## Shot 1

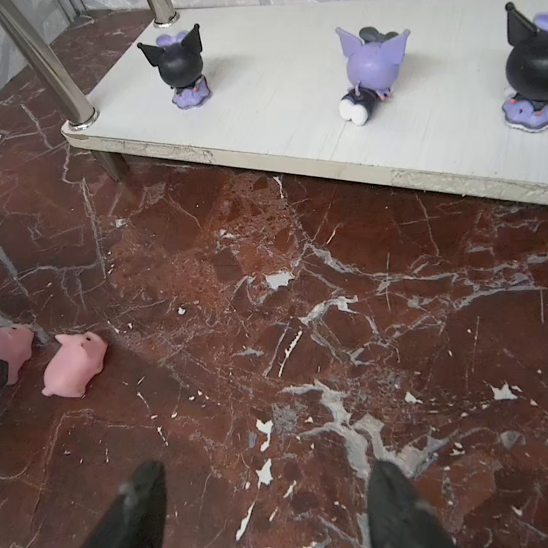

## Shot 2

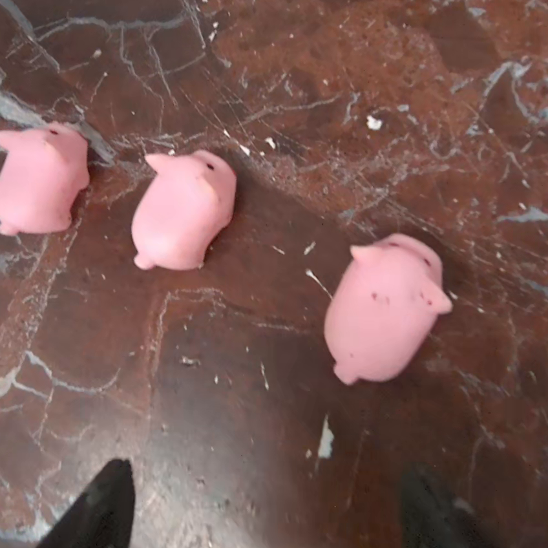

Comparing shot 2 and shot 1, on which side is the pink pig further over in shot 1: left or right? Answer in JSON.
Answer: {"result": "left"}
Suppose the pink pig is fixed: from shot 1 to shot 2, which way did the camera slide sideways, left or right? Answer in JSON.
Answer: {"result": "left"}
